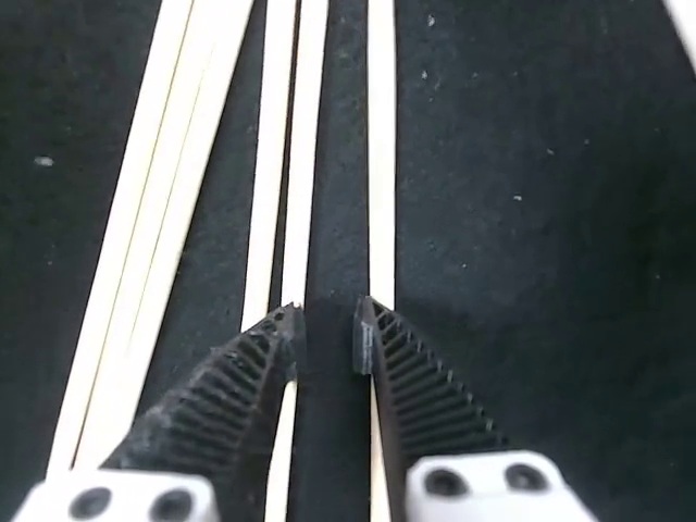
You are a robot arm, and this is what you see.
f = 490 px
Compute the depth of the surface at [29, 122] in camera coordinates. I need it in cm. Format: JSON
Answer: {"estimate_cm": 12.1}
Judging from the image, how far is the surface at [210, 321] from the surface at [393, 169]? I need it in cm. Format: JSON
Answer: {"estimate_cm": 6.4}
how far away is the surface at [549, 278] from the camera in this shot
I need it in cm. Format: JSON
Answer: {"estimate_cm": 13.5}
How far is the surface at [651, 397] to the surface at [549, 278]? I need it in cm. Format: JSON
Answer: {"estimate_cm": 5.0}
